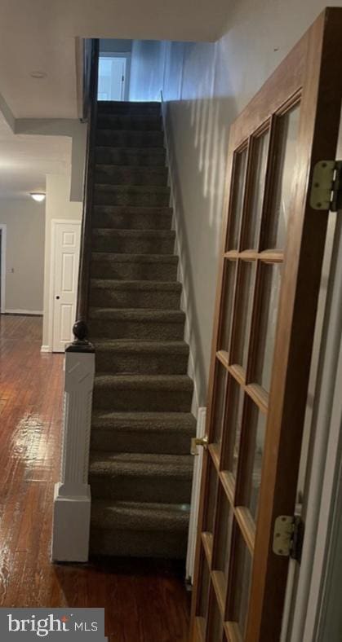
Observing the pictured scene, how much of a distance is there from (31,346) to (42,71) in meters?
4.99

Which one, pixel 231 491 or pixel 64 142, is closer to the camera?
pixel 231 491

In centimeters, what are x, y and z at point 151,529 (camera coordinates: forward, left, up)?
(267, 10, -110)

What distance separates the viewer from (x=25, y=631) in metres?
2.07

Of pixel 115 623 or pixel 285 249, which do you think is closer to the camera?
pixel 285 249

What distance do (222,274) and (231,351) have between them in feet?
1.03

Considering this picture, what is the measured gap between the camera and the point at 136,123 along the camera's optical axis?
5504 millimetres

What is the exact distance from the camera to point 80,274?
3.17m

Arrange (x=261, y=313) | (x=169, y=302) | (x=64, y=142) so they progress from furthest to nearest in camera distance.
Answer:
(x=64, y=142) > (x=169, y=302) > (x=261, y=313)

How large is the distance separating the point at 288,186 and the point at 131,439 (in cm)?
208

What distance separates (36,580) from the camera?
2.42 meters

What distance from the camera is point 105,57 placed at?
7871 millimetres

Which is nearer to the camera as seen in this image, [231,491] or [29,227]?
[231,491]

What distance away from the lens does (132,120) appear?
5547mm

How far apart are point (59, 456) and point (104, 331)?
109 centimetres

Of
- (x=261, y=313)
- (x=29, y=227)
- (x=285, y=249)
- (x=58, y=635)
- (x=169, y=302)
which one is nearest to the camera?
(x=285, y=249)

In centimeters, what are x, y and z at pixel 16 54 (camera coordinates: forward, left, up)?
(305, 93, 161)

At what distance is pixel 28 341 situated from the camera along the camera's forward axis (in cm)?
805

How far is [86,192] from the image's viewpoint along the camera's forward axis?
3570 millimetres

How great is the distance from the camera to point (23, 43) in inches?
114

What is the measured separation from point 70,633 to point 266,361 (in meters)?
1.59

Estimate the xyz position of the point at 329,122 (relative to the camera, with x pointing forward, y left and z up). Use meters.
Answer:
(0.89, -0.28, 0.35)

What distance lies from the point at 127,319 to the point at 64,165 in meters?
3.19
